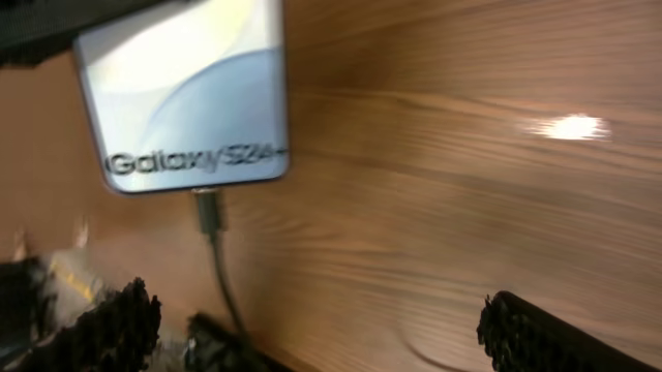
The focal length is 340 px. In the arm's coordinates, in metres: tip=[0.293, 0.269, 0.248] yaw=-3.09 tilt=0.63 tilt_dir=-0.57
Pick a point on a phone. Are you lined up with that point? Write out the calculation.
Phone: at (182, 63)
Where the gripper would land if it went straight down: (467, 203)
Gap right in the image ~ -0.070 m
Gap up in the image ~ 0.078 m
Image right, in the arm's axes = (cos(yaw), sin(yaw)) = (cos(-3.09), sin(-3.09)) = (-0.999, -0.052)
Image up, in the arm's axes = (-sin(yaw), cos(yaw)) = (0.052, -0.999)
Move = gap right * image right + gap up * image up = -0.070 * (-0.999, -0.052) + 0.078 * (0.052, -0.999) = (0.074, -0.074) m
Goal = tip + move = (0.293, 0.269) + (0.074, -0.074) = (0.367, 0.195) m
Distance to move = sqrt(0.074**2 + (-0.074)**2) = 0.105 m
Lined up (within 0.02 m)? 0.105 >= 0.02, so no
